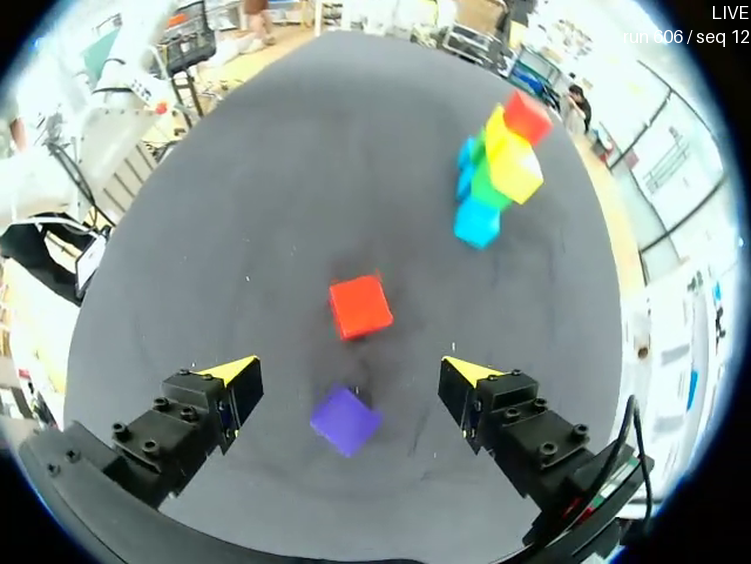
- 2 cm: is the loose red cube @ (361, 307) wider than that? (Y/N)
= Y.
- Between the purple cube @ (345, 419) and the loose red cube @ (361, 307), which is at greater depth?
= loose red cube
